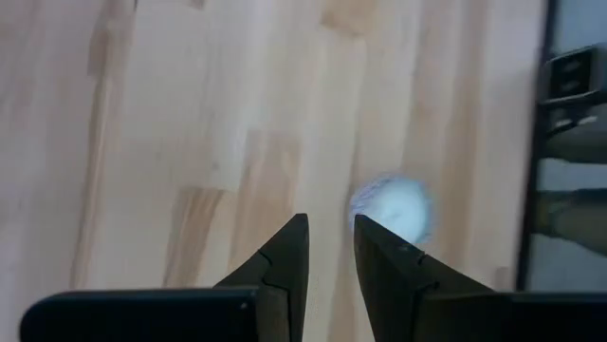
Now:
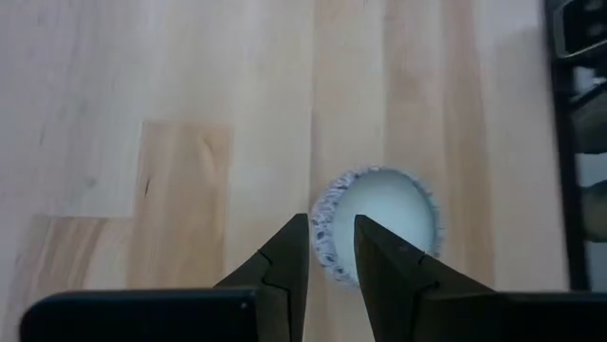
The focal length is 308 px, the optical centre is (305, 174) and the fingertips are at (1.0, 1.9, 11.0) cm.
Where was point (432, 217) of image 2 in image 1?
[429, 215]
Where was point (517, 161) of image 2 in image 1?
[496, 175]
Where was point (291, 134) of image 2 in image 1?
[340, 147]
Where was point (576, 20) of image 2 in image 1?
[555, 76]
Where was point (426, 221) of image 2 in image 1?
[423, 219]
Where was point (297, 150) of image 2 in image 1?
[343, 158]
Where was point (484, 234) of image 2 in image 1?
[462, 230]
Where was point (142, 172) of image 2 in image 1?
[245, 163]
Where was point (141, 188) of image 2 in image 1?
[244, 173]
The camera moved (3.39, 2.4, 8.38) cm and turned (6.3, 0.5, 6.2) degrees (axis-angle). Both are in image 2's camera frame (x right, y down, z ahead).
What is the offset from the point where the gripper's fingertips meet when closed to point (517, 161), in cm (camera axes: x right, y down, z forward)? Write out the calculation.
In image 1: (496, 175)
Lens distortion: small
Corrected for the turn = (496, 175) rotated by (-6.3, -0.5, -6.2) degrees = (494, 188)
Disparity in y = 188 - 161 = 27 px
Pixels from centre = 188 - 174 = 14 px
Depth = (focal length * move down - pixels from centre * move ahead) / disparity = (308 * 2.4 - 14 * 8.38) / 27 = (739.2 - 117.32) / 27 = 621.88 / 27 = 23.0 cm
Right of the camera: about 16.0 cm
Down from the camera: about -1.0 cm
Offset = (right, down, depth) - fingertips = (16.0, -1.0, 23.0) - (1.0, 1.9, 11.0) = (15.0, -2.9, 12.0) cm
Between the fingers? no
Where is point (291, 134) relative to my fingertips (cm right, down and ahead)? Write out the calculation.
In image 1: (340, 147)
Lens distortion: small
Corrected for the turn = (340, 147) rotated by (-6.3, -0.5, -6.2) degrees = (336, 177)
Disparity in x = 336 - 291 = 45 px
Pixels from centre = 336 - 305 = 31 px
Depth = (focal length * move right - pixels from centre * move ahead) / disparity = (308 * 3.39 - 31 * 8.38) / 45 = (1044.12 - 259.78) / 45 = 784.34 / 45 = 17.4 cm
Right of the camera = (x - centre x) * depth / focal length = (291 - 305) * 17.4 / 308 = -0.8 cm
Down from the camera = (y - centre y) * depth / focal length = (134 - 174) * 17.4 / 308 = -2.3 cm
Offset = (right, down, depth) - fingertips = (-0.8, -2.3, 17.4) - (1.0, 1.9, 11.0) = (-1.8, -4.2, 6.4) cm
Between the fingers? no
